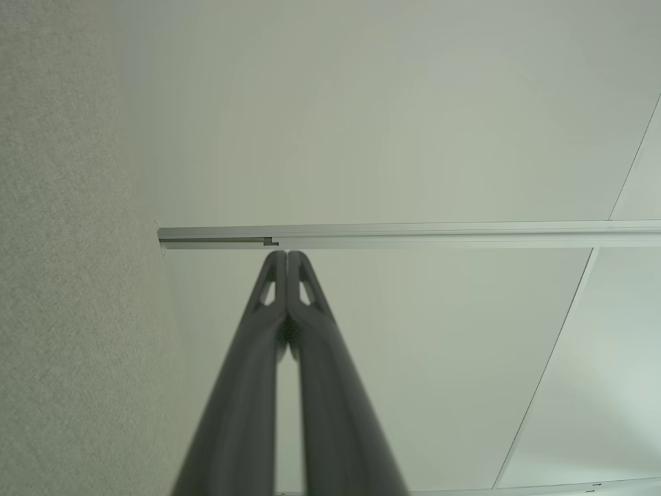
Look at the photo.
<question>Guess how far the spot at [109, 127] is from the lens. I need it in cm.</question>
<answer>The camera is 27.8 cm from the spot at [109, 127].</answer>
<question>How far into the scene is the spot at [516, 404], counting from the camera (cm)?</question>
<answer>95.4 cm from the camera.</answer>
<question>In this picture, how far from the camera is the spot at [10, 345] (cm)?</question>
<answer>Looks like 16.5 cm.</answer>
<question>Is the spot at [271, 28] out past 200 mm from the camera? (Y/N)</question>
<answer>Y</answer>
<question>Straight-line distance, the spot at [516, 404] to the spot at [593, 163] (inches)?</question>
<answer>About 25.4 in apart.</answer>
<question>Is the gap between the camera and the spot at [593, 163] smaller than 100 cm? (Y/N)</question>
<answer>Y</answer>
